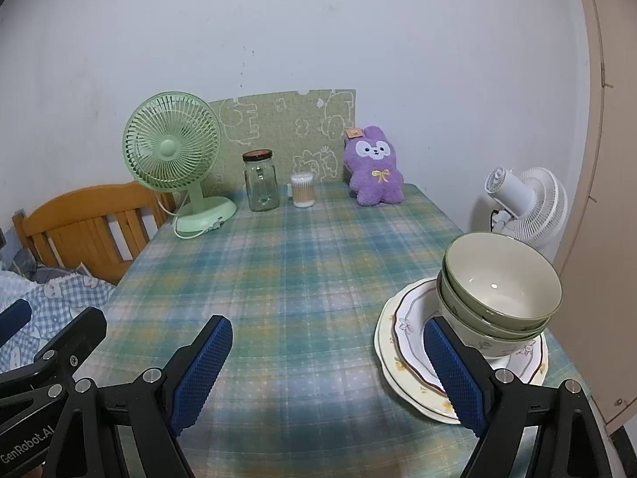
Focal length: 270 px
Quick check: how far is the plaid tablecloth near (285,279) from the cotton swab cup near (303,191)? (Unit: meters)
~0.279 m
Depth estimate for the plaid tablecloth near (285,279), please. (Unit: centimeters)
~42.9 cm
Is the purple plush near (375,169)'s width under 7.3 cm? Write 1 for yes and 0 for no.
0
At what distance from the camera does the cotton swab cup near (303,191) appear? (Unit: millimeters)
~638 mm
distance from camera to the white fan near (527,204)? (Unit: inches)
~25.3 in
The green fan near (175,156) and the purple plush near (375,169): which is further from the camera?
the purple plush
